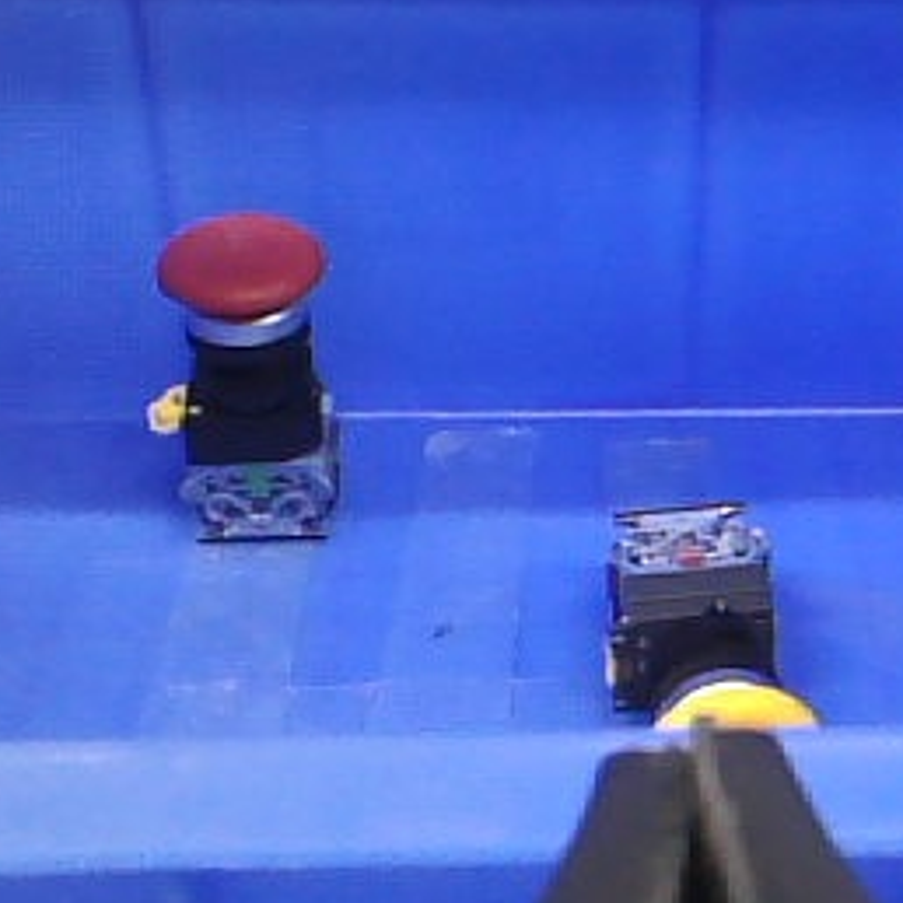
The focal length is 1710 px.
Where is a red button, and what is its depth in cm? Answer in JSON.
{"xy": [246, 264], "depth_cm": 37.4}
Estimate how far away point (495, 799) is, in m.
0.138
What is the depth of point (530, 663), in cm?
36.8
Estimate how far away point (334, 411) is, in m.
0.438
